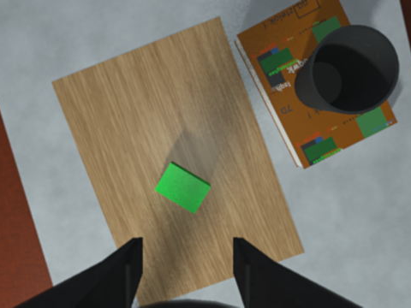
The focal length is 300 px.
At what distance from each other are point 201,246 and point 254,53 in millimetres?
272

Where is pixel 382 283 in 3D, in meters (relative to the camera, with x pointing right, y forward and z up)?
(0.249, 0.438, -0.184)

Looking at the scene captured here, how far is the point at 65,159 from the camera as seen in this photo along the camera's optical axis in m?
0.41

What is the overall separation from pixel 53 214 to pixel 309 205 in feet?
1.19

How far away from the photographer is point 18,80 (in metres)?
0.40

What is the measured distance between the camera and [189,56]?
40.9 cm

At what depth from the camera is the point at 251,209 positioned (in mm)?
425

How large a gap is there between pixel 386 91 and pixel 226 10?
223mm

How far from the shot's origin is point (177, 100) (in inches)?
16.23

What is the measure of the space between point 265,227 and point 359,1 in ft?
1.08

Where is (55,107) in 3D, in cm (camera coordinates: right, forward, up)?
(-21.0, 40.8, 6.5)

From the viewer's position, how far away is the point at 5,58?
40.2 centimetres

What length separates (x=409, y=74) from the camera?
16.55 inches

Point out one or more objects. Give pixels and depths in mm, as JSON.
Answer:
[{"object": "book", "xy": [278, 69], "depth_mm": 386}, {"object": "block", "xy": [183, 187], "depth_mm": 393}, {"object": "cup", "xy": [348, 71], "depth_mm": 368}]

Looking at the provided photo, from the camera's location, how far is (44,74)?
0.41 m
